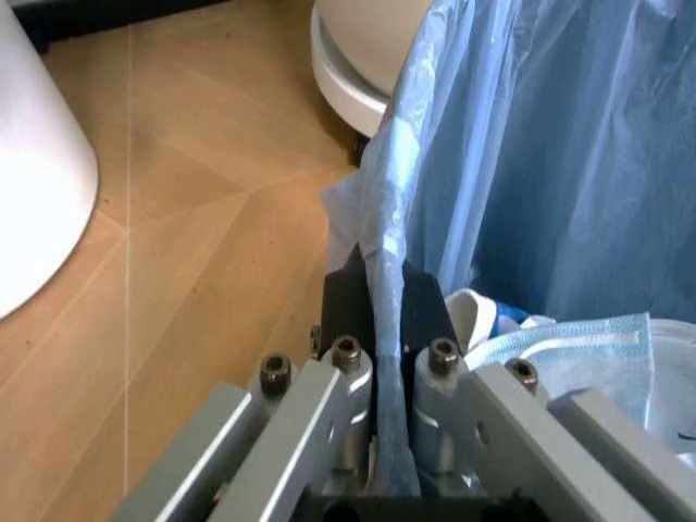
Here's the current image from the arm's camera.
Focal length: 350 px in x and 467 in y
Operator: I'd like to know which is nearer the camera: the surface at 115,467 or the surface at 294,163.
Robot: surface at 115,467
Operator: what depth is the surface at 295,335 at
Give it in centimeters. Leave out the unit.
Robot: 49.5
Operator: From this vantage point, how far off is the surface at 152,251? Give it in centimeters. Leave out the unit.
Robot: 55.0
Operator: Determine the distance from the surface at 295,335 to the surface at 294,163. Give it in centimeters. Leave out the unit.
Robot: 24.3
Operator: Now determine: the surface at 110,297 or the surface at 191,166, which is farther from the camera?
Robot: surface at 191,166
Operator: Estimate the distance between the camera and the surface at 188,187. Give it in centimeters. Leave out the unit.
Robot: 60.2
